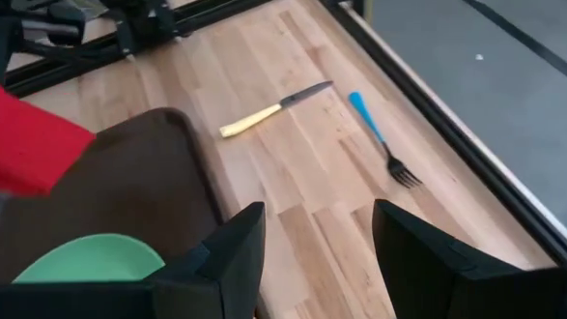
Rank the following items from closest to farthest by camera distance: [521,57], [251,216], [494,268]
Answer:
[494,268], [251,216], [521,57]

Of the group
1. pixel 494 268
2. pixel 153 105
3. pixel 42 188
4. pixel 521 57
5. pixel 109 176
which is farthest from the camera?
pixel 521 57

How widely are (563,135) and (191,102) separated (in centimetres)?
157.5

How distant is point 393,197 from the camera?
17.06 inches

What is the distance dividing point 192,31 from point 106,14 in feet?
0.812

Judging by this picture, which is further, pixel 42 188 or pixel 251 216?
pixel 42 188

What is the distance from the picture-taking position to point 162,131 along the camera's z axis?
0.547m

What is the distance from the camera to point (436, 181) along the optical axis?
0.436 m

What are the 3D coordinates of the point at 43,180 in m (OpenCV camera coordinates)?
(-0.223, 0.019, 0.294)

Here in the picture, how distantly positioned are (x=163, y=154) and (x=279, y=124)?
19.8 centimetres

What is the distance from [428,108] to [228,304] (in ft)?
1.628

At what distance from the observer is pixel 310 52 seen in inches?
23.68

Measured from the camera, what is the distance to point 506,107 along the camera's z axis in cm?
144.3

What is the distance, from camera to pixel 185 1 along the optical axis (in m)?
0.740

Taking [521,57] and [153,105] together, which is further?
[521,57]

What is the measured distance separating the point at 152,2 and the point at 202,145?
341 millimetres

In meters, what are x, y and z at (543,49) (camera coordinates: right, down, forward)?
(1.341, -0.566, 1.594)

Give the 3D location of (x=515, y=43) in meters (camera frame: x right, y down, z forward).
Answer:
(1.235, -0.620, 1.647)

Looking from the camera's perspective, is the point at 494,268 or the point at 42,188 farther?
the point at 42,188

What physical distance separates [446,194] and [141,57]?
631mm

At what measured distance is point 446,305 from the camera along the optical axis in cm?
6.2

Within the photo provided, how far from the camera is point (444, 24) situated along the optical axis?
1788 millimetres

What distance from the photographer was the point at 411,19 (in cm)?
184.5
